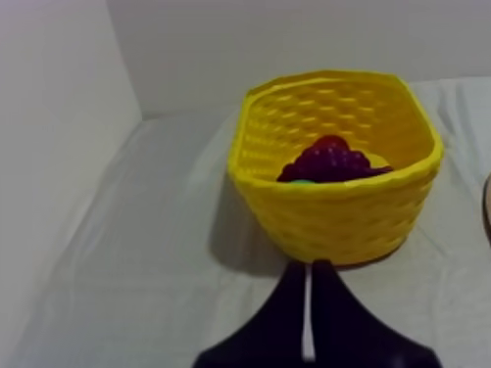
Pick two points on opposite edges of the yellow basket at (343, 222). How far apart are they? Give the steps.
Real span ≈ 17.9 cm
Edges: (228, 164), (437, 171)
Apparent span = √((437 − 228)² + (171 − 164)²) = 209 px
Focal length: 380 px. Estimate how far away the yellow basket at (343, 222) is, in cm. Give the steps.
Distance from the camera = focal length × real span ÷ apparent span = 380 × 17.9 ÷ 209 = 32.5 cm
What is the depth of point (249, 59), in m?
0.656
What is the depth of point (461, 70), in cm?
64.4
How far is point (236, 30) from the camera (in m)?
0.625
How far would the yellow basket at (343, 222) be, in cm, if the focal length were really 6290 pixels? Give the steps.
Distance from the camera = focal length × real span ÷ apparent span = 6290 × 17.9 ÷ 209 = 538.7 cm
